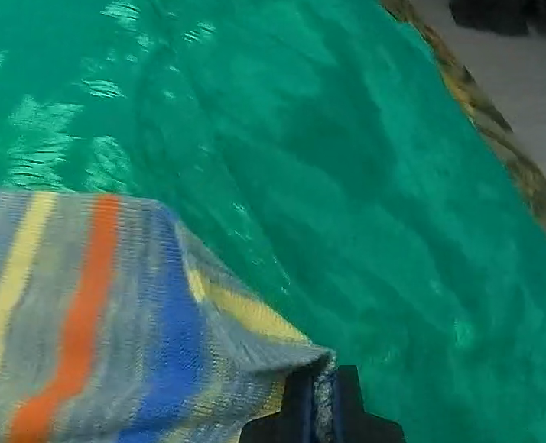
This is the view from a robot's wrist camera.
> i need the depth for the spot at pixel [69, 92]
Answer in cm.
18.1 centimetres
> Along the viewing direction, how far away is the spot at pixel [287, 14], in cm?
26.7 centimetres
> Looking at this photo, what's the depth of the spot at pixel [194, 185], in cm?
15.7 centimetres
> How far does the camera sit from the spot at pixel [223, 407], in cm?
10.9 centimetres
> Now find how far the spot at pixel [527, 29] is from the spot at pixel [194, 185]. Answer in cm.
149.9 centimetres
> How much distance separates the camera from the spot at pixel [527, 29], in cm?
125.4 centimetres
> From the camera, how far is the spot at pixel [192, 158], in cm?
16.5 centimetres
